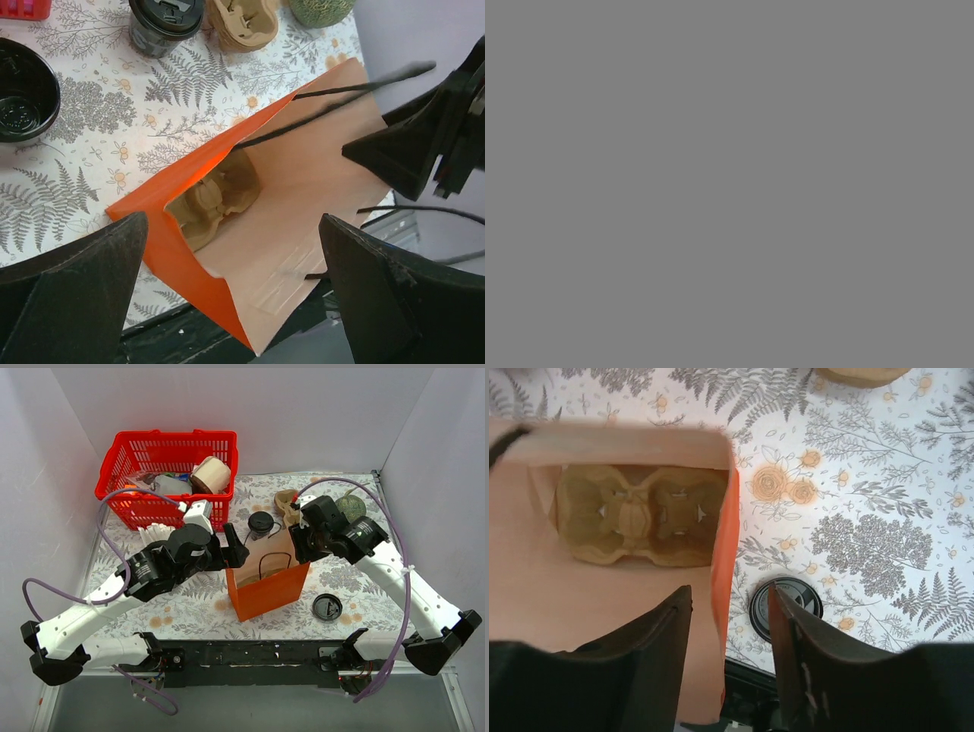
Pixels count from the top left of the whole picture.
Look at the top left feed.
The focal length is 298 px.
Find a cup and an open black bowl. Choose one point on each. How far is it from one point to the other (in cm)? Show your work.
Cup: pixel (165, 22), depth ≈ 33.8 cm
Open black bowl: pixel (22, 95), depth ≈ 33.0 cm
Offset across the image ≈ 18.0 cm
Depth offset = 33.8 − 33.0 = 0.8 cm
Distance = √(offset across the image² + depth offset²) = √(18.0² + 0.8²) = 18.0 cm
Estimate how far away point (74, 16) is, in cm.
38.7
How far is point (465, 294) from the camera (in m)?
0.056
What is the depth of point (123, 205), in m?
0.340
